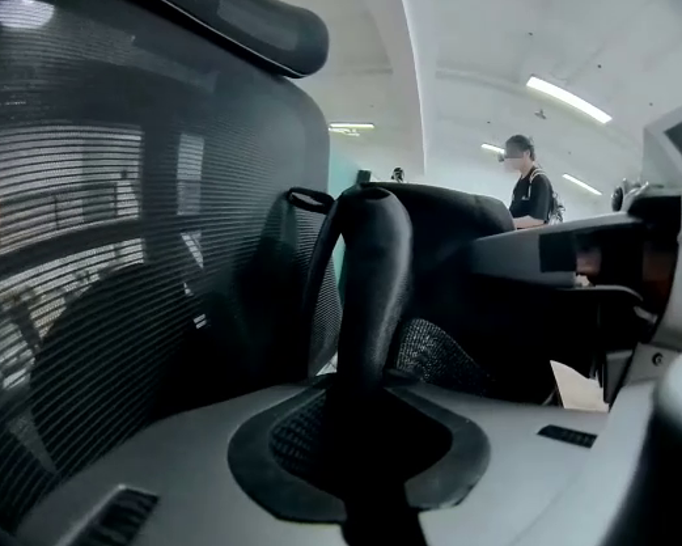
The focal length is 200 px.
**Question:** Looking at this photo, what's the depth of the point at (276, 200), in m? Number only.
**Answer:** 0.227

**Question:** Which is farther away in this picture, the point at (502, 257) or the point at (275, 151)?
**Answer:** point at (275, 151)

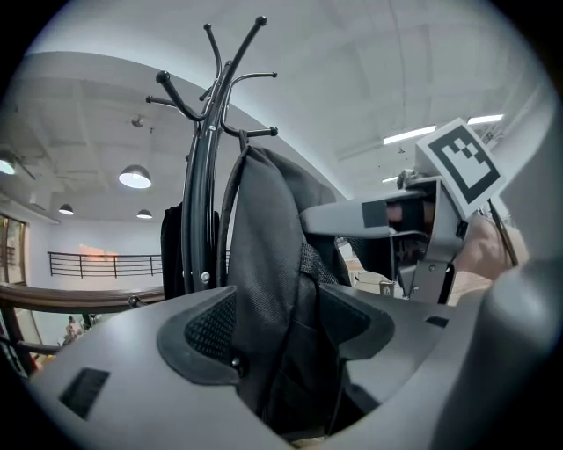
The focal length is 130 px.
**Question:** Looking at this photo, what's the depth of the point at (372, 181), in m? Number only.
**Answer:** 4.366

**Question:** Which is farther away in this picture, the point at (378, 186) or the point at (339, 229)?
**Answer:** point at (378, 186)

